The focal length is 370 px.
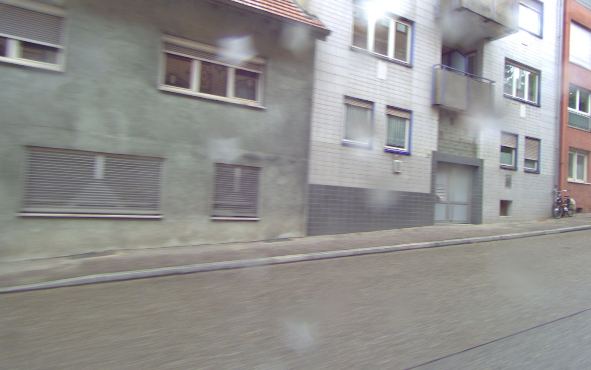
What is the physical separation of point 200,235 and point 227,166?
1.66 meters

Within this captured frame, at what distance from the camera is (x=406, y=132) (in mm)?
11649

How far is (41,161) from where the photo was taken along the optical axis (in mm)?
7083

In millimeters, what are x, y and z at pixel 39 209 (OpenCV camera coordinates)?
(-4840, 446, 7084)

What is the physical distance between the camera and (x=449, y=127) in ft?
41.9

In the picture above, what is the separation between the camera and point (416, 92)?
11798mm

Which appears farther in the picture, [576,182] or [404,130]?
[576,182]

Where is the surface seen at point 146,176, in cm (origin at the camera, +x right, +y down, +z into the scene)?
(-321, -17, 803)

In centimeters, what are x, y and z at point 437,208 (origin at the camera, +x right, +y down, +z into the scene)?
(491, 78, 1277)

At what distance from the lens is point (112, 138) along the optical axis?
7.54 m

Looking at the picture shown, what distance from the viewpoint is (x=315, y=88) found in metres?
9.91

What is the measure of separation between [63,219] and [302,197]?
5.25m

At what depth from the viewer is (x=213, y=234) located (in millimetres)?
8568

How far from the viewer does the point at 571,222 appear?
1328 cm

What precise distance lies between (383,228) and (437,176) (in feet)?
10.7

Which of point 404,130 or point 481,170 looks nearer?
point 404,130

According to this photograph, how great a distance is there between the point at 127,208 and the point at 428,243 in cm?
719

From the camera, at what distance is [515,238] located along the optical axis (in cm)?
1044

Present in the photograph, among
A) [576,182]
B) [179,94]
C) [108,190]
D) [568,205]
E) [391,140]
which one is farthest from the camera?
[576,182]

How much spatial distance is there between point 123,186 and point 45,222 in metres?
1.48

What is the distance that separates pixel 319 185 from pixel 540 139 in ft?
36.2

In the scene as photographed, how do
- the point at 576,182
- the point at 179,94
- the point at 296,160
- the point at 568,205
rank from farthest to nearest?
the point at 576,182, the point at 568,205, the point at 296,160, the point at 179,94

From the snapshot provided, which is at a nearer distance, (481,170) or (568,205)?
(481,170)
